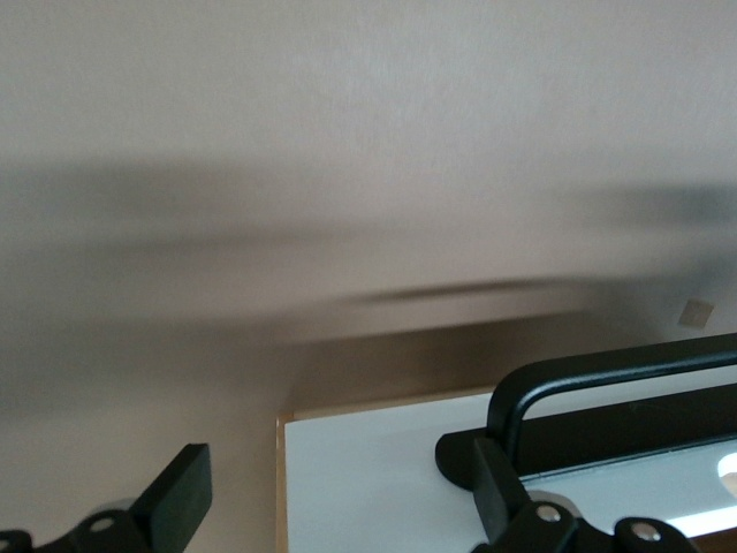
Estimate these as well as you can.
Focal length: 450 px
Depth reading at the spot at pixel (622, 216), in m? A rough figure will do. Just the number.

0.33

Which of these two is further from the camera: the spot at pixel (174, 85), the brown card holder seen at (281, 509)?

Not visible

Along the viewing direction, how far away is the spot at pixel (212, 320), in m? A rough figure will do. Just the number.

0.29

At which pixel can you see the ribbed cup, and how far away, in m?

Not in frame

